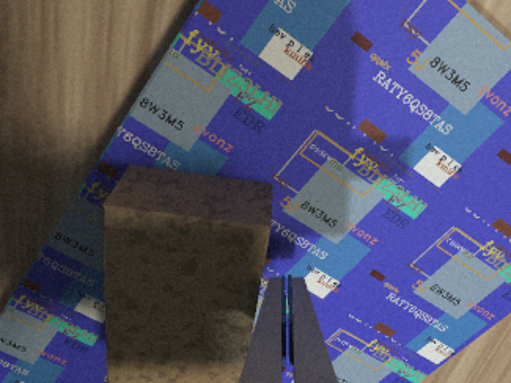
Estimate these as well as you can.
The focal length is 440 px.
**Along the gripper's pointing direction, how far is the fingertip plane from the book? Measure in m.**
0.019

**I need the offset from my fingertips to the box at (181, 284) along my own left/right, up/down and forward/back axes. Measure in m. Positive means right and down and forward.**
-0.032, -0.010, -0.006

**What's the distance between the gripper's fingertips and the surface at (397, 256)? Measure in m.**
0.045

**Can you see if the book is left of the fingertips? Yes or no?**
no

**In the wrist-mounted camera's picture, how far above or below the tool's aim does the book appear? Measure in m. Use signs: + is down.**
-0.037

